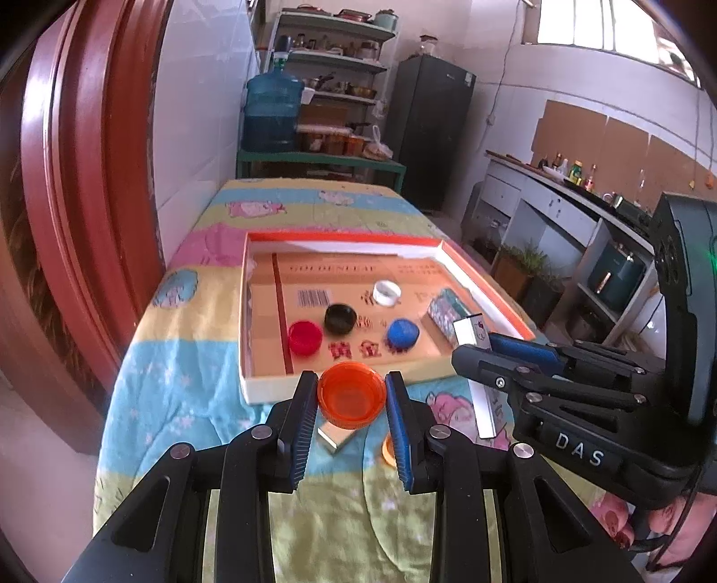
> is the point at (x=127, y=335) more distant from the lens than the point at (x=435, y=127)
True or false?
False.
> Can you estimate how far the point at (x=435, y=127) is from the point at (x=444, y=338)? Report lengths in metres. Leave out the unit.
2.37
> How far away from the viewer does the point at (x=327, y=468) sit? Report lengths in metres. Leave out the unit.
0.16
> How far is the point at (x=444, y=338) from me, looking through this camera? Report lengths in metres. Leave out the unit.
0.29
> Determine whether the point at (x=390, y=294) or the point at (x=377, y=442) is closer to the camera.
point at (x=377, y=442)
